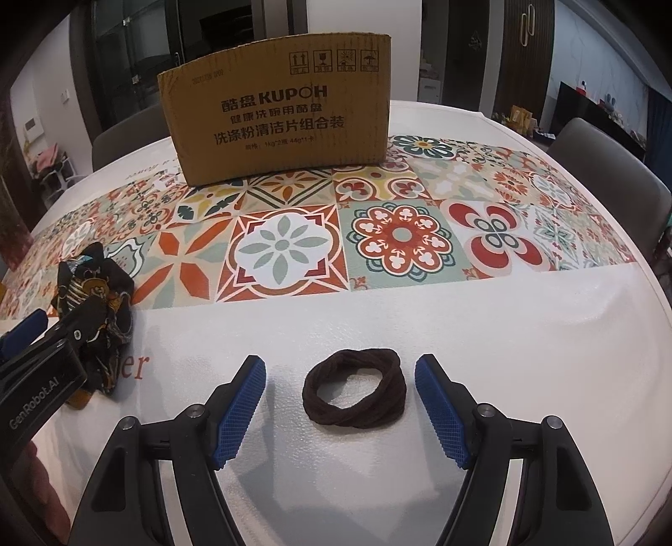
**Question:** Looking at this photo, what's the depth of the surface at [403, 358], in meters? Leave out the unit.
**Answer:** 0.132

**Question:** Out of the round dining table at [504, 336] and the surface at [177, 406], which one is the farther away?
**Answer:** round dining table at [504, 336]

**Question:** Figure out whether the cardboard box at [276, 109] or the surface at [472, 181] is nearer the camera.
**Answer:** cardboard box at [276, 109]

**Question:** What's the depth of the surface at [183, 423] in this frame, in meters? Leave out the unit.
**Answer:** 0.063

**Question:** What is the distance between the camera and the surface at [391, 504], in meters? Leave out the unit.
**Answer:** 0.086

**Question:** For this image, determine the depth of the surface at [122, 320]. [meters] Leave out the unit.
**Answer:** 0.131

**Question:** What's the distance to the surface at [119, 239] from the camera position, in meters? Leave out the unit.
**Answer:** 0.213

**Question:** Find the real distance, not the image one, between the surface at [472, 181] and the round dining table at [504, 336]. [meters] Leave out the unit.
**Answer:** 0.199

